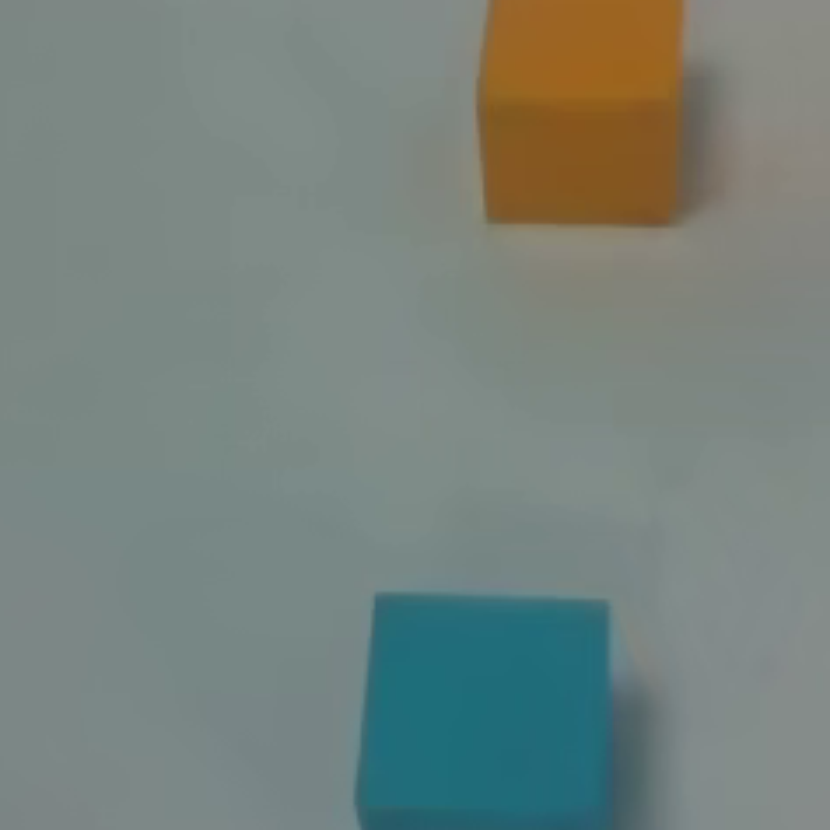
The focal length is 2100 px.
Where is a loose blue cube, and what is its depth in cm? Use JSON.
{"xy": [488, 751], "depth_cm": 35.3}
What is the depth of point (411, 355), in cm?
45.4
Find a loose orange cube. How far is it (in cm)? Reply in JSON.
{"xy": [583, 92], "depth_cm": 43.3}
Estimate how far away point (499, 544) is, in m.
0.421
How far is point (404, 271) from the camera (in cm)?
46.9
